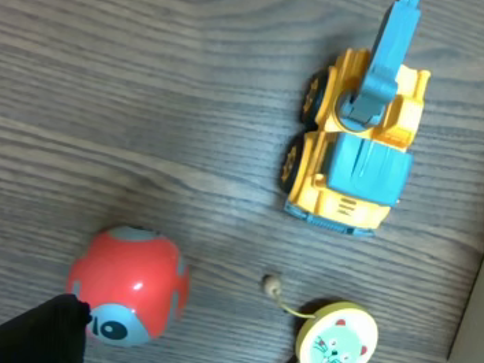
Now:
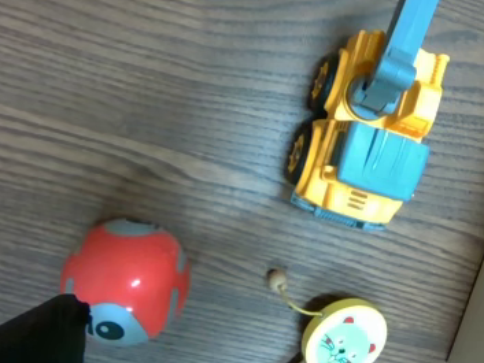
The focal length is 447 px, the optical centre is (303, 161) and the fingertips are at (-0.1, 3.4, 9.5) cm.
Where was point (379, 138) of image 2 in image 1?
[365, 148]
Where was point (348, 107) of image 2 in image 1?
[337, 120]
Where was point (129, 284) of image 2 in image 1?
[132, 286]
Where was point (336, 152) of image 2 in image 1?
[326, 161]
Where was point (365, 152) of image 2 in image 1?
[352, 161]
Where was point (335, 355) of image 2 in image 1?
[328, 357]
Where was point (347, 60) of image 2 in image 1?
[336, 77]
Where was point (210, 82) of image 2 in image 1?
[208, 98]
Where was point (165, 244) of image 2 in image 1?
[166, 249]
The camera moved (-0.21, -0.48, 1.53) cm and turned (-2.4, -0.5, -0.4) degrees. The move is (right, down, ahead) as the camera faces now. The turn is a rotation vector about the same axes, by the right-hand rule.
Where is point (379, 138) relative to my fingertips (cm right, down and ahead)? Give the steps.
Same point in image 1: (365, 148)
Lens distortion: small
With the camera's turn undone = (365, 148) rotated by (2.4, 0.5, 0.4) degrees = (369, 130)
Shift in x = 369 - 379 = -10 px
Pixels from centre = 369 - 303 = 66 px
Depth = (focal length * move right - pixels from centre * move ahead) / shift = (447 * (-0.21) - 66 * 1.53) / (-10) = (-93.87 - 100.98) / (-10) = -194.85 / (-10) = 19.5 cm
Right of the camera = (x - centre x) * depth / focal length = (379 - 303) * 19.5 / 447 = 3.3 cm
Down from the camera = (y - centre y) * depth / focal length = (138 - 161) * 19.5 / 447 = -1.0 cm
From the fingertips = (right, down, depth) - fingertips = (3.3, -1.0, 19.5) - (-0.1, 3.4, 9.5) = (3.4, -4.4, 10.0) cm
Is that point where the fingertips would close? no
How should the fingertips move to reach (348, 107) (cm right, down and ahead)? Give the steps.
Same point in image 1: (337, 120)
Lens distortion: small
With the camera's turn undone = (337, 120) rotated by (2.4, 0.5, 0.4) degrees = (341, 101)
Shift in x = 341 - 348 = -7 px, too small to triangulate
Depth by eye ~ 21.7 cm
Right of the camera = (x - centre x) * depth / focal length = (348 - 303) * 21.7 / 447 = 2.2 cm
Down from the camera = (y - centre y) * depth / focal length = (107 - 161) * 21.7 / 447 = -2.6 cm
From the fingertips = (right, down, depth) - fingertips = (2.2, -2.6, 21.7) - (-0.1, 3.4, 9.5) = (2.3, -6.0, 12.2) cm
Is that point where the fingertips would close? no
